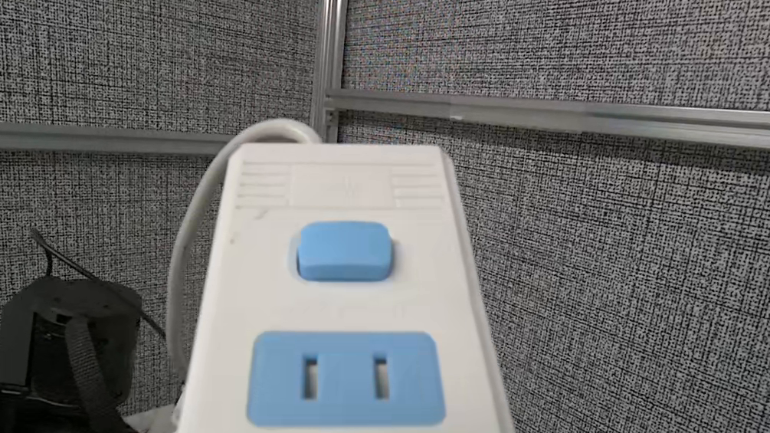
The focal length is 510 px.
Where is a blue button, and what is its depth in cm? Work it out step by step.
Pixel: (345, 250)
Endpoints: (298, 251), (392, 251)
Size in the image = 392 - 298 = 94 px
True size ~ 2.0 cm
Distance = focal length * true size / size in the image = 510 * 2.0 / 94 = 10.9 cm
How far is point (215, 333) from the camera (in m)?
0.101
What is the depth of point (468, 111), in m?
0.671
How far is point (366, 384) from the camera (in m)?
0.096
